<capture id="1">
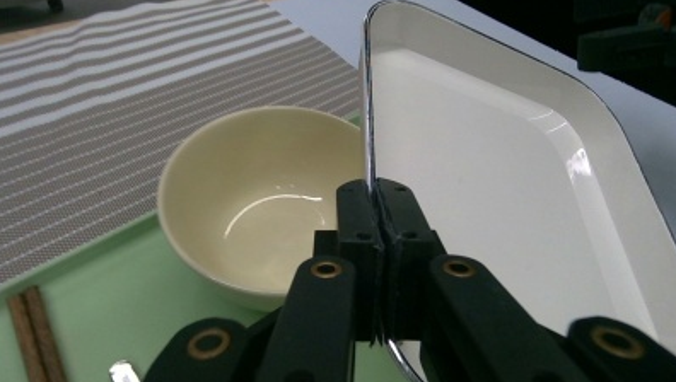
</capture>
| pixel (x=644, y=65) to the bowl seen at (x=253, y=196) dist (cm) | 25.4 |
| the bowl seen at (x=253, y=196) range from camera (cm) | 24.8 |
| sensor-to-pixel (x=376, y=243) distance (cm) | 7.9 |
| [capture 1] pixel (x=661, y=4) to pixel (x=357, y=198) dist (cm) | 29.9 |
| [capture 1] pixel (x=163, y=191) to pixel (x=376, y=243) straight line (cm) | 13.2 |
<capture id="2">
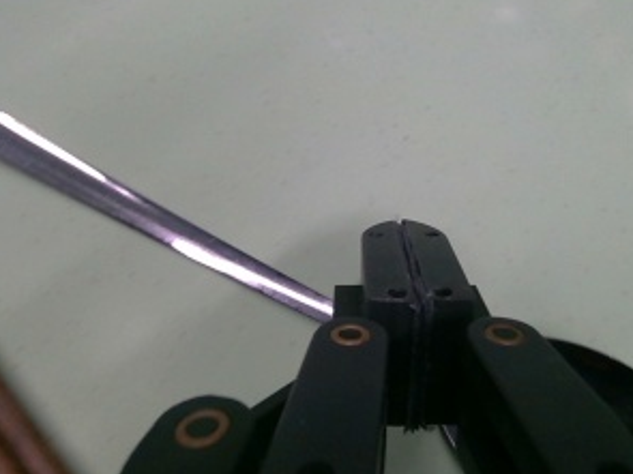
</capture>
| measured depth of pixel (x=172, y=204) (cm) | 12.0 |
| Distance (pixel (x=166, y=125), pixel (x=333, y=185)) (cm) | 4.8 |
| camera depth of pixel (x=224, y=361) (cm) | 10.8 |
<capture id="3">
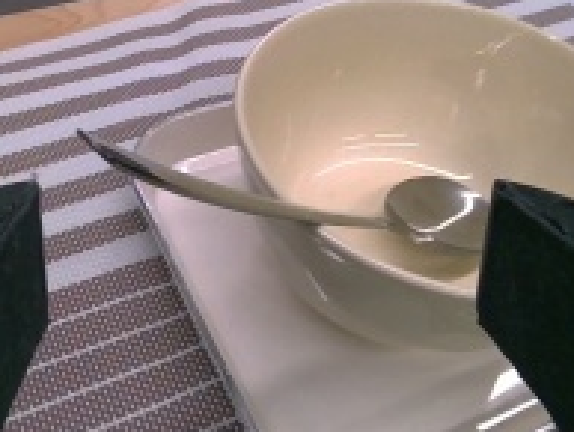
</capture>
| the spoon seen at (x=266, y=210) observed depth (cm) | 16.0 |
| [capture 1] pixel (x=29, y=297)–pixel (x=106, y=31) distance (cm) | 29.4 |
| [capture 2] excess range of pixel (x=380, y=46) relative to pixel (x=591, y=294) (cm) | 2.4 |
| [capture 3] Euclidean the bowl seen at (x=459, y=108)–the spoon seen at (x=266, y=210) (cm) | 10.9 |
